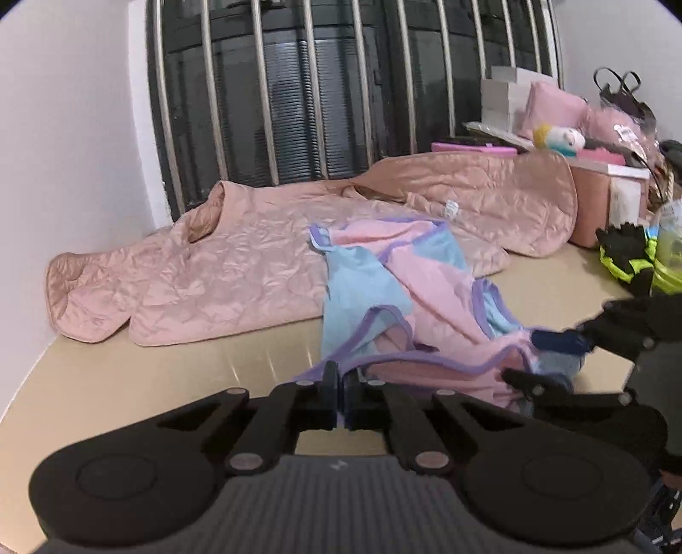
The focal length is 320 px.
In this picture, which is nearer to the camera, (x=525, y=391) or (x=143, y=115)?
(x=525, y=391)

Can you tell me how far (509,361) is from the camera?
204 mm

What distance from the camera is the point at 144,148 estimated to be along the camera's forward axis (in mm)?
748

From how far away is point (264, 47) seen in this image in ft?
2.194

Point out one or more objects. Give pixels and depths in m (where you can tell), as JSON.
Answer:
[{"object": "quilted pink jacket", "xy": [213, 273], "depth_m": 0.448}, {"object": "barred window", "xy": [320, 85]}, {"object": "plush toy", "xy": [559, 139], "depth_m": 0.467}, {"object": "white wall", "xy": [64, 149]}]

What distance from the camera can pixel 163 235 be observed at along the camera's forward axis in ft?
2.134

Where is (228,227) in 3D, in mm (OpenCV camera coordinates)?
(-251, -141, 671)

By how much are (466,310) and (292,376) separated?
0.182 meters

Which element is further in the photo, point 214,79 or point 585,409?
point 214,79

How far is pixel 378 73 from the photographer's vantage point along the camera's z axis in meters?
0.796

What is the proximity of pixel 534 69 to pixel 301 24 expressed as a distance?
0.806 metres

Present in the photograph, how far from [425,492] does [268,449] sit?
0.115 feet

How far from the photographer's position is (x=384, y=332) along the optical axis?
0.278 m

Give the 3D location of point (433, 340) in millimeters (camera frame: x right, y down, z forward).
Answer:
(83, 45, 278)

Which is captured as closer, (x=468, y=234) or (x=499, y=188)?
(x=468, y=234)

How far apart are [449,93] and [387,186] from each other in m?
0.398

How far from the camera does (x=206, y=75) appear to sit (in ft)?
2.039

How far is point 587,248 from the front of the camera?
1.414 feet
